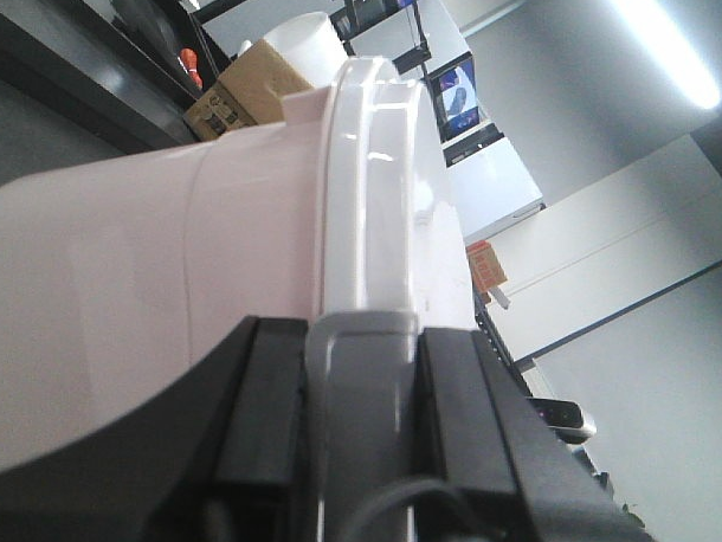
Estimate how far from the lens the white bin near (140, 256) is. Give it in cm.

14.4 centimeters

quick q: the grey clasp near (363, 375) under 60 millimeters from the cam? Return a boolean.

false

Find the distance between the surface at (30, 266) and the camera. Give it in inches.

6.1 inches

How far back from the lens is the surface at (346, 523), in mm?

92 millimeters

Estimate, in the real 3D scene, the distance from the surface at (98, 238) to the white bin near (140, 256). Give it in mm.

16 millimeters

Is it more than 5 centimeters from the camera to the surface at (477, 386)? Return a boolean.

true

